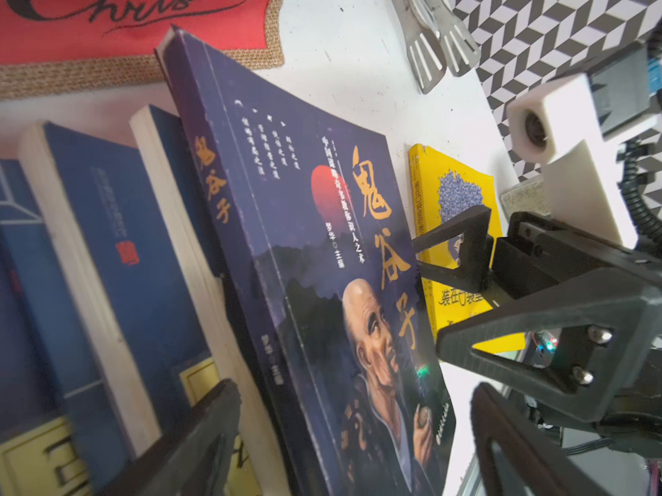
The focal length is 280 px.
the surface at x=214, y=296 camera depth (inches): 4.2
distance from camera to the surface at x=284, y=237 (inches): 4.3
the surface at x=281, y=72 minus the surface at x=122, y=32 depth (inches): 3.3
viewer distance to the surface at x=290, y=290 (inches): 4.2
